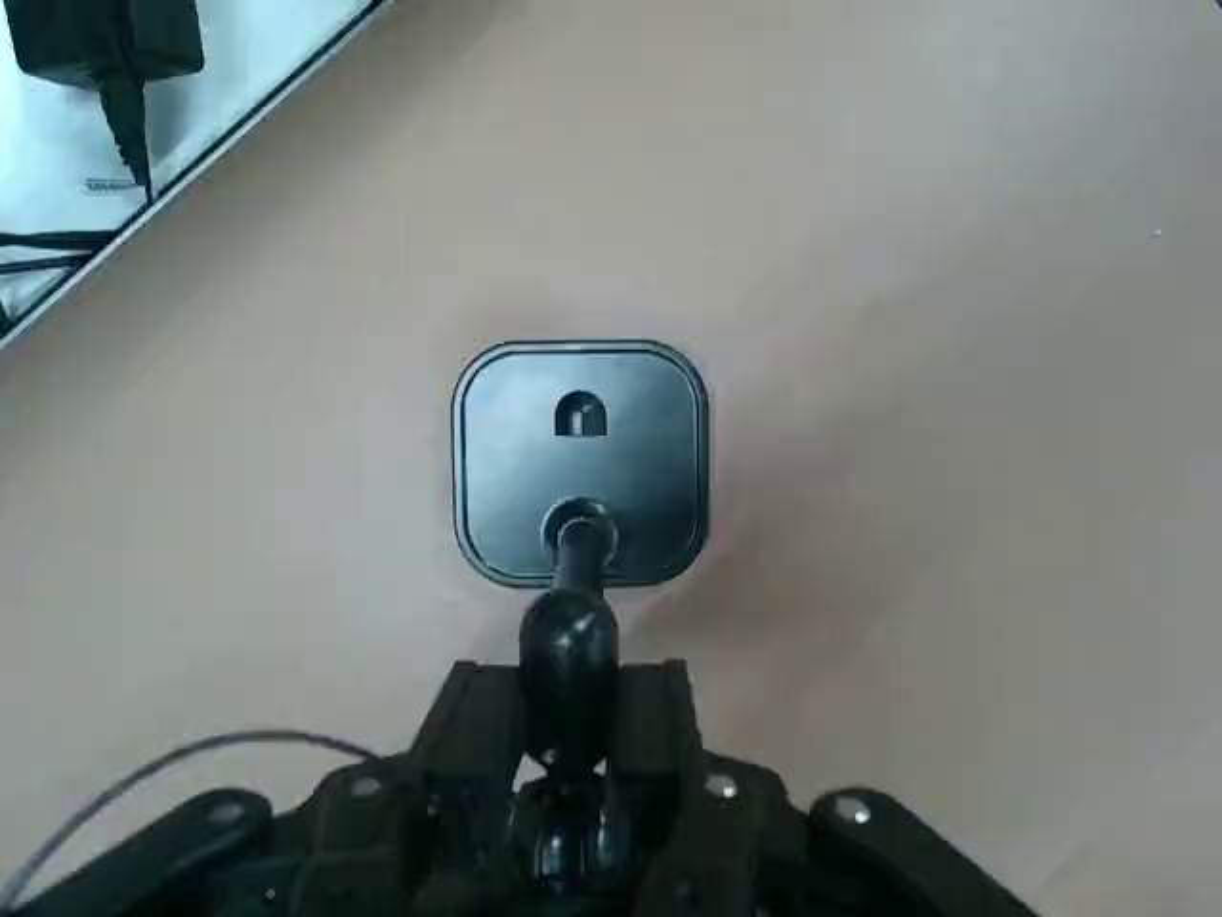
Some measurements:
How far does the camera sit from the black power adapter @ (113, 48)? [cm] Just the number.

33.5

